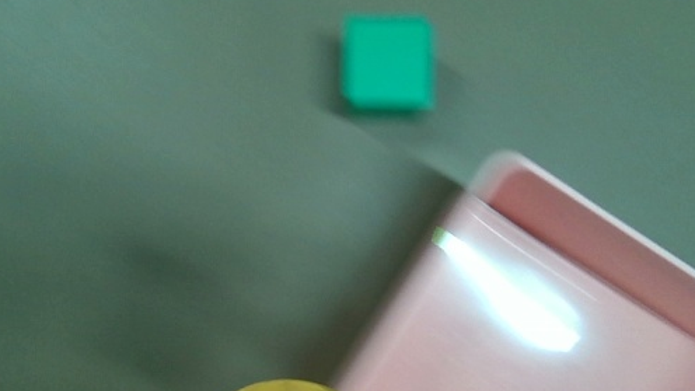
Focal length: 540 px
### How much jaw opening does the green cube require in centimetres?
5.3

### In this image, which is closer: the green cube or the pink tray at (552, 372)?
green cube

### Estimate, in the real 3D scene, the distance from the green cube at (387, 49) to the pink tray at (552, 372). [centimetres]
24.2

